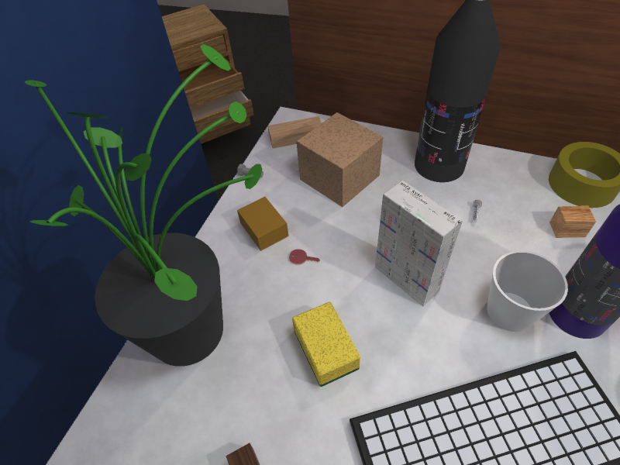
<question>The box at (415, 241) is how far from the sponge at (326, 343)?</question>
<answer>16.9 centimeters</answer>
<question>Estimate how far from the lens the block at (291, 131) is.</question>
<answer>85.1 centimeters</answer>
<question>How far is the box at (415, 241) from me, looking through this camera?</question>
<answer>56.2 centimeters</answer>
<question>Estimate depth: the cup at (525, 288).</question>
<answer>62.4 centimeters</answer>
